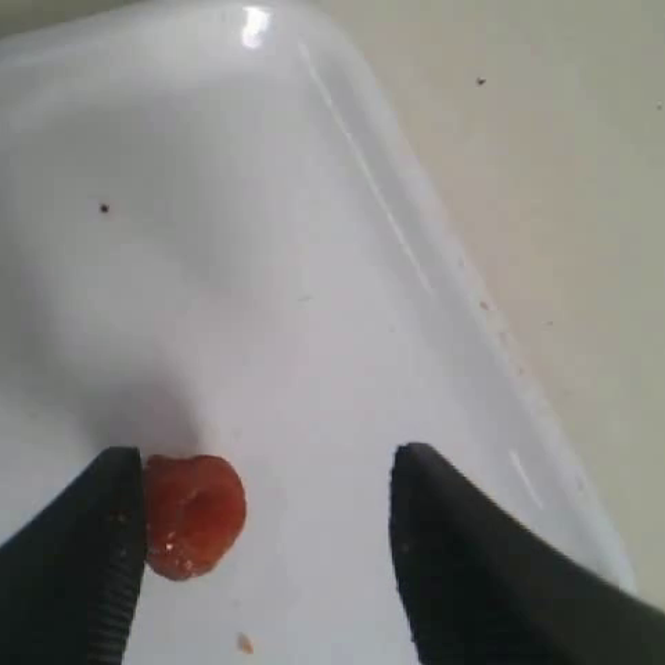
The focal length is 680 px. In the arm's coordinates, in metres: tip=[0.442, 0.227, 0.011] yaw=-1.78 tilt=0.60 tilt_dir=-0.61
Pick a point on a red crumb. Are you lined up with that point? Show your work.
Red crumb: at (196, 498)
Spot straight below the gripper: (241, 487)
Error right in the image ≈ -0.010 m
Error up in the image ≈ -0.002 m
Image right, in the arm's axes = (cos(yaw), sin(yaw)) = (cos(-1.78), sin(-1.78)) = (-0.208, -0.978)
Image up, in the arm's axes = (-sin(yaw), cos(yaw)) = (0.978, -0.208)
Move = error right * image right + error up * image up = -0.010 * (-0.208, -0.978) + (-0.002) * (0.978, -0.208) = (0.000, 0.010) m
New position = tip + move = (0.442, 0.227) + (0.000, 0.010) = (0.442, 0.237) m
Length of the move = sqrt(0.000^2 + 0.010^2) = 0.010 m
Lined up (within 0.02 m)? 0.010 < 0.02, so yes
